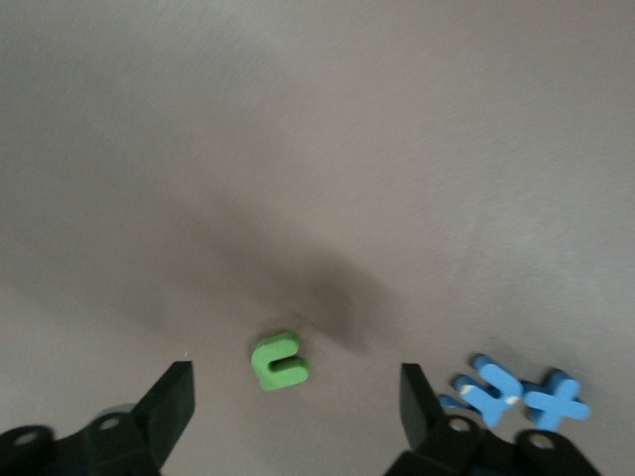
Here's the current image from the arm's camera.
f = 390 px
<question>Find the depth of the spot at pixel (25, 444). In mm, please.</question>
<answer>Its depth is about 96 mm.</answer>
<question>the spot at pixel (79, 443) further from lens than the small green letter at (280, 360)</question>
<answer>no</answer>
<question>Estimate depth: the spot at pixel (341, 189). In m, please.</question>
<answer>The camera is 0.167 m from the spot at pixel (341, 189).</answer>
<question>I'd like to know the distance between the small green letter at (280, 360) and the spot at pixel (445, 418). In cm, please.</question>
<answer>Roughly 9.4 cm in a straight line.</answer>
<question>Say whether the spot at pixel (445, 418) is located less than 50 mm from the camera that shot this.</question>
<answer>no</answer>
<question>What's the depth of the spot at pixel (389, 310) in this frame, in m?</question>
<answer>That's 0.178 m.</answer>
